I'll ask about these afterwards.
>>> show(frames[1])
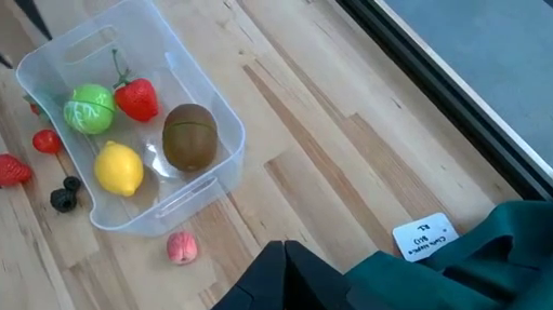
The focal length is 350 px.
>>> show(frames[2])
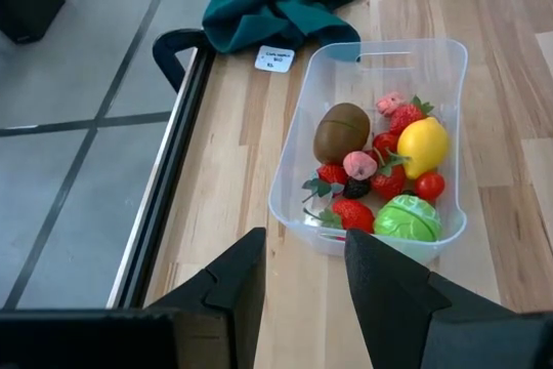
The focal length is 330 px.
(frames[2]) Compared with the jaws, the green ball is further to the right in the image.
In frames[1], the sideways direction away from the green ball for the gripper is right.
